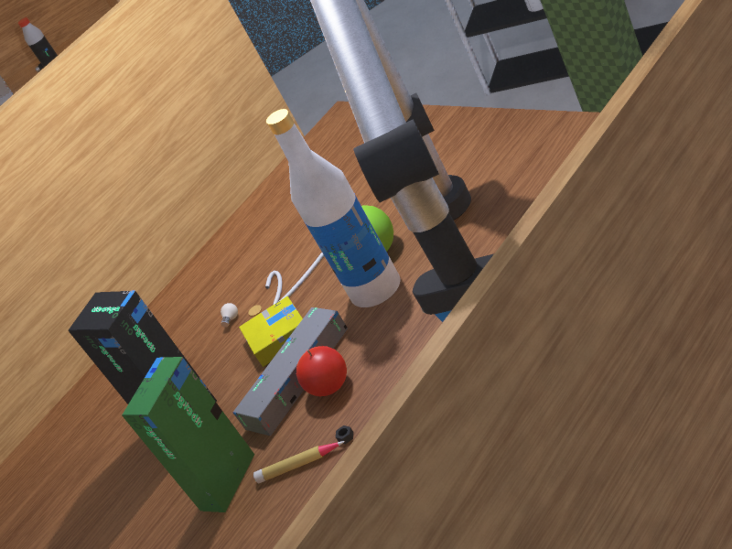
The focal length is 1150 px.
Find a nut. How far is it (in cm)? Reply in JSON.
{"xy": [342, 435], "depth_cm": 138.9}
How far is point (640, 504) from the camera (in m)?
1.24
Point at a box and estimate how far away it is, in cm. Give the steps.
Position in the image: (189, 434)
Opposite edges: (160, 460), (221, 410)
Span in pixels = √((221 - 160)² + (460 - 410)²) = 79 px
Actual span ≈ 9.7 cm
Depth = focal length × actual span / span in pixels = 1150 × 9.7 / 79 = 141.2 cm
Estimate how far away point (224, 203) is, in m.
2.11
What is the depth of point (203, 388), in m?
1.37
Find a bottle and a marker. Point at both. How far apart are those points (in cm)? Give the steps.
Bottle: pixel (335, 219), depth ≈ 148.0 cm
Marker: pixel (294, 462), depth ≈ 138.7 cm
Gap across the image ≈ 30.2 cm
Depth gap = 148.0 - 138.7 = 9.3 cm
Straight-line distance = √(gap across the image² + depth gap²) = √(30.2² + 9.3²) = 31.6 cm
